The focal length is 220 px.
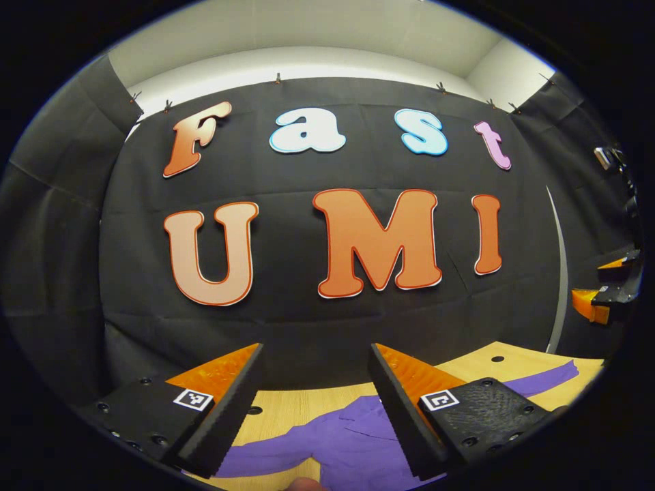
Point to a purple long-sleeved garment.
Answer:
(344, 443)

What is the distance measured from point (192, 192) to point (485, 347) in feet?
4.415

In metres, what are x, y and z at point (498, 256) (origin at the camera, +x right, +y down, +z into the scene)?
(0.662, 0.039, 0.652)

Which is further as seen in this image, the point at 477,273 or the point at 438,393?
the point at 477,273

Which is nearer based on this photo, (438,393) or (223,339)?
(438,393)

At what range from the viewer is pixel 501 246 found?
0.652m

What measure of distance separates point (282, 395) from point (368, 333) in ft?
1.360

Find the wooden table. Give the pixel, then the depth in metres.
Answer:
(289, 409), 0.505 metres

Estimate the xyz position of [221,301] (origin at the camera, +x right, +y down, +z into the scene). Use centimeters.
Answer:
(-30.6, 18.4, 55.9)

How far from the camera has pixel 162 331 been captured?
52.4 centimetres

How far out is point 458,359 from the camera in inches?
26.07

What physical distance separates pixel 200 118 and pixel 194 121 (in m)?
0.031

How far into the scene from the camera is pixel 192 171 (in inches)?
22.95

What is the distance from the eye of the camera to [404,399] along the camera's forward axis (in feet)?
0.226

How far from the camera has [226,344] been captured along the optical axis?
0.563m

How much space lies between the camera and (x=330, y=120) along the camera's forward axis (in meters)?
0.632

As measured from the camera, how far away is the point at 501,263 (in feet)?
2.138

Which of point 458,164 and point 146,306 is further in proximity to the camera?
point 458,164

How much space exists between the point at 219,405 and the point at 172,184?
77.0 centimetres
